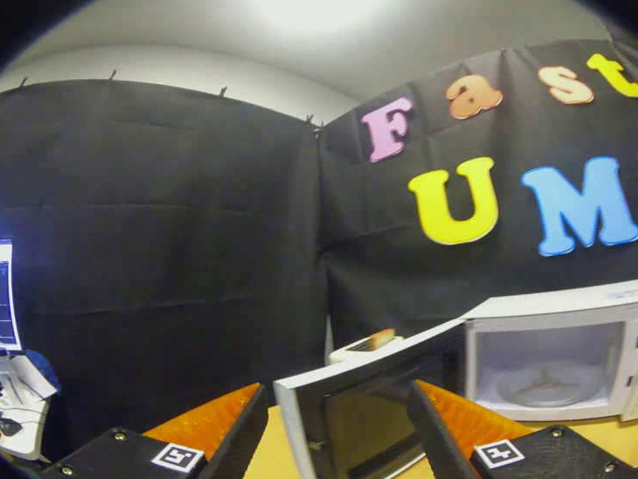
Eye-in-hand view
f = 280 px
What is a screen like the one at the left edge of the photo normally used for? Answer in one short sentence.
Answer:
It is normally used to display information from a computer.
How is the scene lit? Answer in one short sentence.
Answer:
A bright light on the ceiling lights the scene from above.
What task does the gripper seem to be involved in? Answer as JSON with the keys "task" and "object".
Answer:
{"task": "opening or closing the door", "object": "microwave"}
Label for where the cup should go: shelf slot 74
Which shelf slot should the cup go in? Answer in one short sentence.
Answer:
The cup should go in shelf slot 74.
How far is the point at (553, 146) located from the white microwave at (582, 301)? I need it in centimetres.
Answer:
61.1
Checking: how far is the point at (120, 161) from my camera right now? I need it in centimetres.
Answer:
82.0
